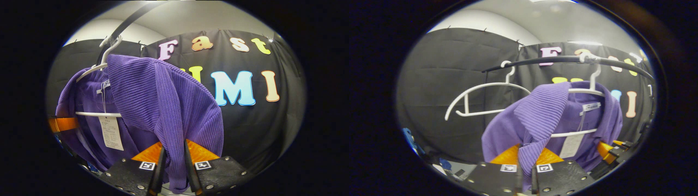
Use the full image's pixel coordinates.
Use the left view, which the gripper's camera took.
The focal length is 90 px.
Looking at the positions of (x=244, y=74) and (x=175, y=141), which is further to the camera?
(x=244, y=74)

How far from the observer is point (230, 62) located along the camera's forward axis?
61.5 cm

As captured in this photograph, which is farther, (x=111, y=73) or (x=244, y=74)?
(x=244, y=74)

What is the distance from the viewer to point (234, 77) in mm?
615

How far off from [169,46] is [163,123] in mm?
1133

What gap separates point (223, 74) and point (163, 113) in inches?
30.16

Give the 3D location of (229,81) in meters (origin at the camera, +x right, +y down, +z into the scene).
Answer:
(0.465, -0.179, 0.640)

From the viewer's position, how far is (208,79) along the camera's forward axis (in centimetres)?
74.1

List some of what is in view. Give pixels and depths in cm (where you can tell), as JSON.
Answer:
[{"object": "paper tag", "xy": [111, 133]}, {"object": "sweater", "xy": [152, 103], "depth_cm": 10.7}]

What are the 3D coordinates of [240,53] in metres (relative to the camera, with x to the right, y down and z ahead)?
(0.627, -0.508, 0.544)

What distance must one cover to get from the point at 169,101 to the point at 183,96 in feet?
0.07

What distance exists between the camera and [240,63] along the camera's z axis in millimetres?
565

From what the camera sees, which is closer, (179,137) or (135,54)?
(179,137)

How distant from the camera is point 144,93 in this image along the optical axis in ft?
0.34

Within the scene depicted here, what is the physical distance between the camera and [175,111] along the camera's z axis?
0.10 metres

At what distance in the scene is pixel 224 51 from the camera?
2.060 feet

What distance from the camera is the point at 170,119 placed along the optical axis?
9.7 cm

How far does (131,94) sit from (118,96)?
0.77 inches
